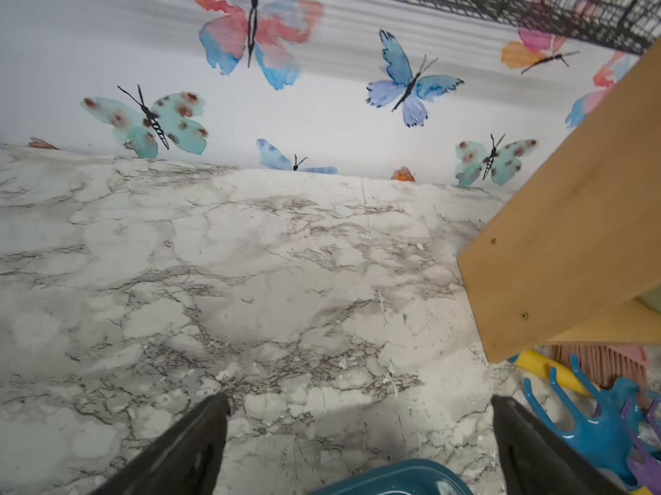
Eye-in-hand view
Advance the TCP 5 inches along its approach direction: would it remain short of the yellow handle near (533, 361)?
Yes.

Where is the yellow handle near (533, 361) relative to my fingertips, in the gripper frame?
Right: 7.9 inches, then down: 6.3 inches, then forward: 6.6 inches.

